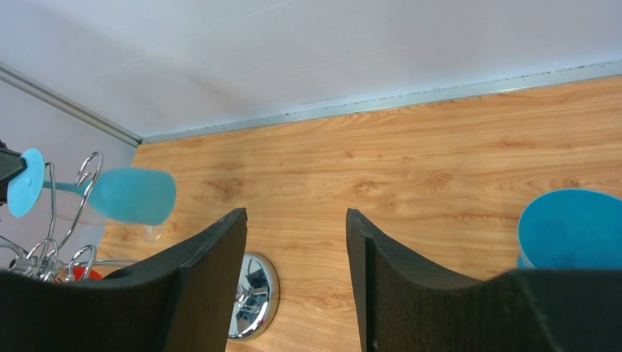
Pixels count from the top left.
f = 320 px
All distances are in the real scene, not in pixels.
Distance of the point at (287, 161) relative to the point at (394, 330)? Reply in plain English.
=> A straight line from the point at (394, 330) to the point at (287, 161) would be 57.5 centimetres long.
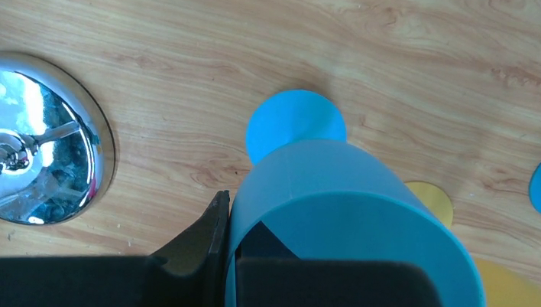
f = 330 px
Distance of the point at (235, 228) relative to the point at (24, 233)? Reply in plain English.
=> A straight line from the point at (24, 233) to the point at (235, 228) would be 30.6 centimetres long.
